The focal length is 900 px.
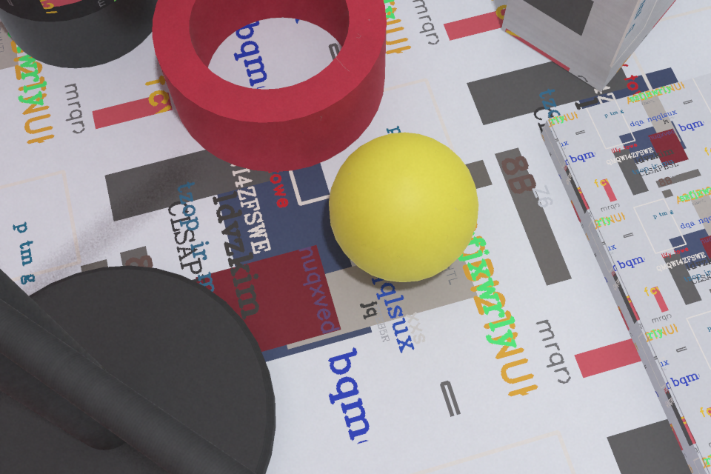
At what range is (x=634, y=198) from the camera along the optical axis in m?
0.421

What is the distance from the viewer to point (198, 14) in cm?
43.9

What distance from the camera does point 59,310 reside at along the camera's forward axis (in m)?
0.406

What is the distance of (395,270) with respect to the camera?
38.5 cm

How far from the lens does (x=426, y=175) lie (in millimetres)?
372

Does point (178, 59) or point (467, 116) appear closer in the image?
point (178, 59)

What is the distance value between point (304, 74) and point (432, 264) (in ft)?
0.469

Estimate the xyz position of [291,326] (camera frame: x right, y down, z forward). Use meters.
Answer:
(-0.030, 0.042, 0.416)

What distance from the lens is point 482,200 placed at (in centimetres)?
44.0

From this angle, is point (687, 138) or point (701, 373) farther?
point (687, 138)

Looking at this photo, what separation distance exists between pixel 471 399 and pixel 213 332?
119 millimetres

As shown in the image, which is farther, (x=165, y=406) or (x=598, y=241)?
(x=598, y=241)

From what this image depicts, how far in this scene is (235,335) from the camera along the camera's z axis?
40.0cm

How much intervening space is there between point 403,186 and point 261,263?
0.093 m

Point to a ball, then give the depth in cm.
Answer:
(403, 207), 36.9 cm

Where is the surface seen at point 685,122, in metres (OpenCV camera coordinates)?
(0.160, -0.056, 0.437)

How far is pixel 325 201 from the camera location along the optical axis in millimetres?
441

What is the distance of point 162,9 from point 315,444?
0.216 meters
